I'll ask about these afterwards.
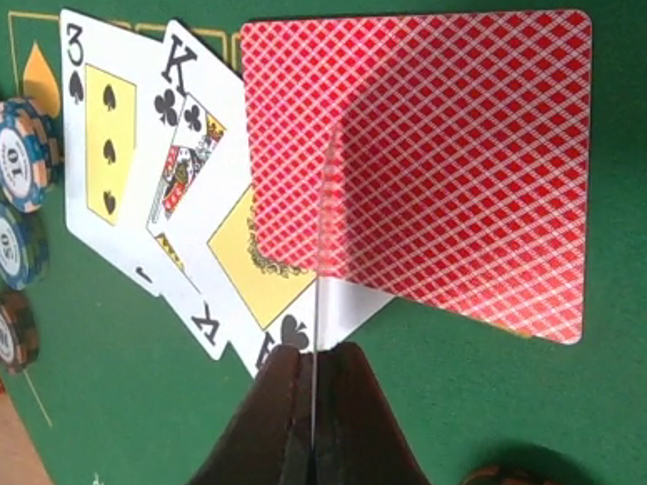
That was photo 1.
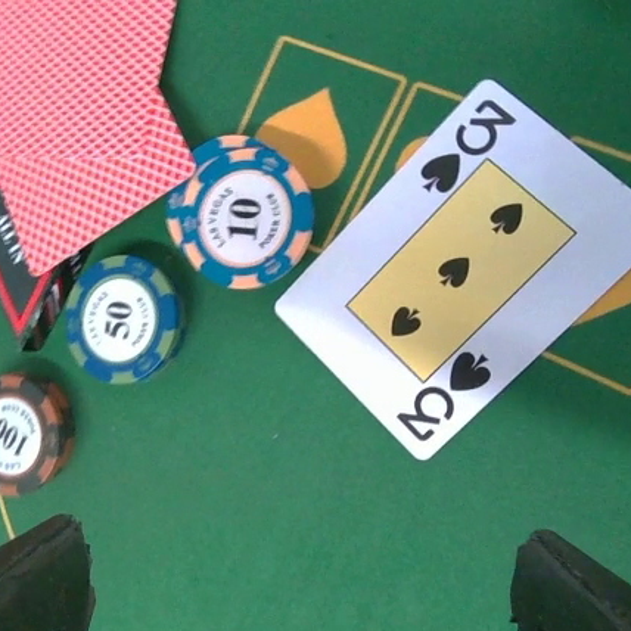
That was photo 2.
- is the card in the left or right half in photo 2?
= right
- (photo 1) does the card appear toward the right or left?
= right
